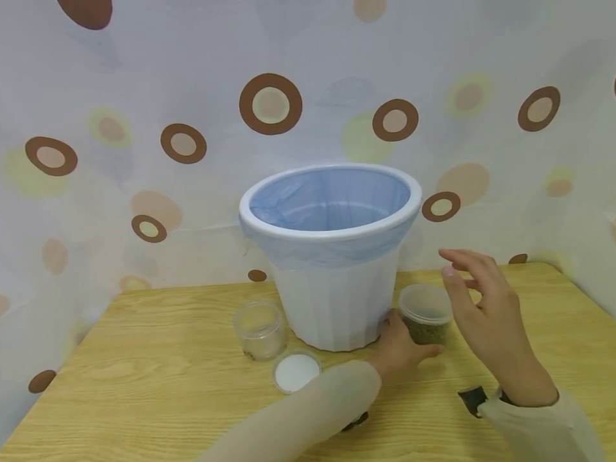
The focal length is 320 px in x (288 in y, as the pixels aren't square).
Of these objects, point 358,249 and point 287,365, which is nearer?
point 358,249

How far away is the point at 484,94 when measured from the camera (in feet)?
1.663

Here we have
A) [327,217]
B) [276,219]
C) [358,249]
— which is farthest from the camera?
[327,217]

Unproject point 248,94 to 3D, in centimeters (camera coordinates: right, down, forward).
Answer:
(-9.2, -23.6, 49.4)

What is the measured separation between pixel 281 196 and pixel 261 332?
0.882 ft

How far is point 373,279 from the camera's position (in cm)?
44.8

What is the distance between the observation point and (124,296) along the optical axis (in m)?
0.737

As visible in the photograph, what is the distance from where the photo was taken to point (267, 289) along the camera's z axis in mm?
692

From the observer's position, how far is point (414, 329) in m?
0.520

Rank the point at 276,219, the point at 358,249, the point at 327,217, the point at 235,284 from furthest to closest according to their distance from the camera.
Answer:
the point at 235,284, the point at 327,217, the point at 276,219, the point at 358,249

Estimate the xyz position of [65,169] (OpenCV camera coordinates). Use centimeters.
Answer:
(-42.1, -11.8, 54.4)

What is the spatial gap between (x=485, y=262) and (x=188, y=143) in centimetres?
47.0

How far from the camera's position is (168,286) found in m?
0.738

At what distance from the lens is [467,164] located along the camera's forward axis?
1.882 feet

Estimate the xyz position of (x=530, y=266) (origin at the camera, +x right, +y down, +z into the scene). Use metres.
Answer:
(0.492, 0.087, 0.712)

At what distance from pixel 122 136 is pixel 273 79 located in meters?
0.283

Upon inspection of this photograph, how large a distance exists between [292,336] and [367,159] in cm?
37.8

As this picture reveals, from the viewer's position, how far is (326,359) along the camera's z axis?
1.776 feet

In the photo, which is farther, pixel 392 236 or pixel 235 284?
pixel 235 284

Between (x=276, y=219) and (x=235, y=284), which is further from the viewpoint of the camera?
(x=235, y=284)

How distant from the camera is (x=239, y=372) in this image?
533 mm

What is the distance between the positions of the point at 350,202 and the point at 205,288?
39.9 cm

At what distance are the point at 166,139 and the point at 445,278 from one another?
47.3cm
